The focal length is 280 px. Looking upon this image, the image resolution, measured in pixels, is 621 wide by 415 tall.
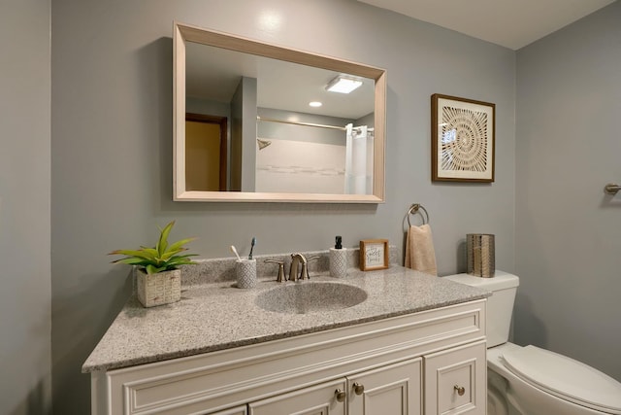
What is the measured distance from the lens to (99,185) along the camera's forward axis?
3.30 ft

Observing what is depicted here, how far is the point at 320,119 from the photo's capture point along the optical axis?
1331 millimetres

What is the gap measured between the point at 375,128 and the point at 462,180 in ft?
2.20

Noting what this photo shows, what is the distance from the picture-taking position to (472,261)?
1.59 meters

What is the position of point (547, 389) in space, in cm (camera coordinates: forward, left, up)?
(111, -95, -72)

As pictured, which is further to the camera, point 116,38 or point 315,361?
point 116,38

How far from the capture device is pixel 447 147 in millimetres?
1621

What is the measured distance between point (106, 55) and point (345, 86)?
99 cm

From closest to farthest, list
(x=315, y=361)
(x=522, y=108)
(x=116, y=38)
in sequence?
(x=315, y=361)
(x=116, y=38)
(x=522, y=108)

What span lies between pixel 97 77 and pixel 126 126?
0.19 meters

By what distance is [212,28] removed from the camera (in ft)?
3.75

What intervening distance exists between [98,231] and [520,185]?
7.66 ft

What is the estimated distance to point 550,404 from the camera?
1081mm

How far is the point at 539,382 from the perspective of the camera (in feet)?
3.72

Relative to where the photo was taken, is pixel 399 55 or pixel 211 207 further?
pixel 399 55

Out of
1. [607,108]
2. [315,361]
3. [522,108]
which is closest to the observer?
[315,361]

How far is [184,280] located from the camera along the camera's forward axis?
108 cm

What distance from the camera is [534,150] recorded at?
5.78 feet

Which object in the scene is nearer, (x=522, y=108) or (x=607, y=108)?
(x=607, y=108)

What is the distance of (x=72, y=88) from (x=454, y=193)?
1.88m

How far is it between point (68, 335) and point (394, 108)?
1.71 meters

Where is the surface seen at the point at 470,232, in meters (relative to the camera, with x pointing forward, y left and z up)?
(1.71, -0.99, -0.16)

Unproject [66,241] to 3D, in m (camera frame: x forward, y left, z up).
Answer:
(0.97, 0.86, -0.12)
